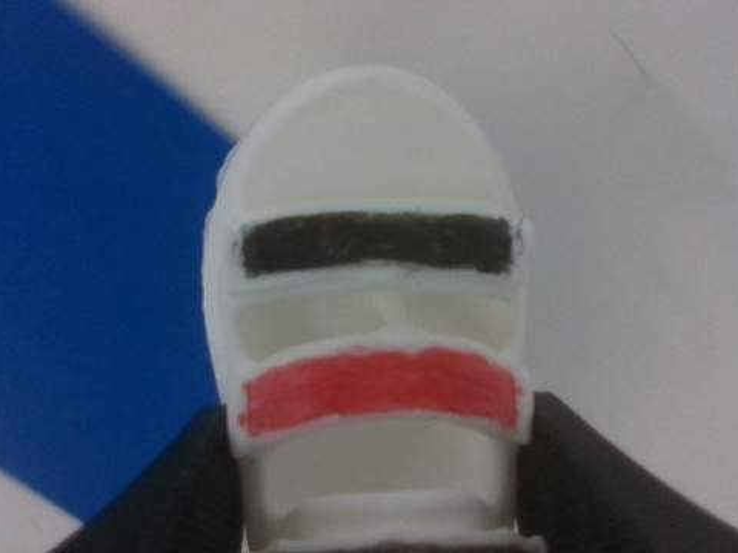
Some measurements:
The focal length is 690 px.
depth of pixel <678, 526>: 7.7 centimetres
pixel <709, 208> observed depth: 19.1 centimetres
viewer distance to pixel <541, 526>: 10.7 centimetres
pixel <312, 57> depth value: 15.8 centimetres
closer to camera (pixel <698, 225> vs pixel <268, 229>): pixel <268, 229>
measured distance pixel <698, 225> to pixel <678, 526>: 13.5 centimetres
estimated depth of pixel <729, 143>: 18.8 centimetres
